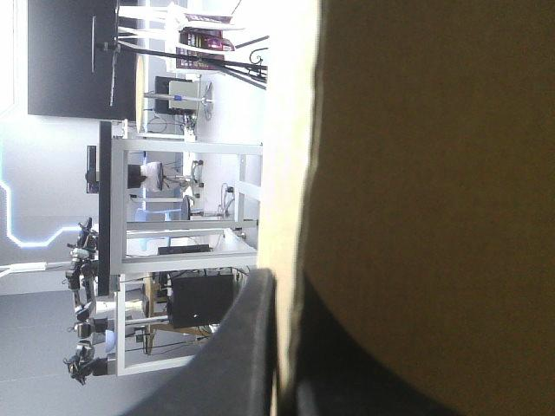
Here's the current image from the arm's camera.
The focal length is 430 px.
Input: Distance of the point at column 48, row 205 from the lens, in centimetres?
Output: Roughly 398 centimetres
Input: how far away is the point at column 61, row 64 from the point at column 107, row 172
(in centimetres)
Output: Roughly 257 centimetres
Input: distance from camera to the point at column 48, row 61, in centimetres?
Output: Roughly 377 centimetres
Input: the point at column 61, row 64 or the point at column 83, row 310 nearer to camera
Output: The point at column 83, row 310
Input: How far is the point at column 48, row 61 to the point at column 48, row 205, in centimetres?
Output: Roughly 129 centimetres
Input: Find which of the point at column 28, row 196 and the point at column 107, row 172 lies farther from the camera.
Output: The point at column 28, row 196
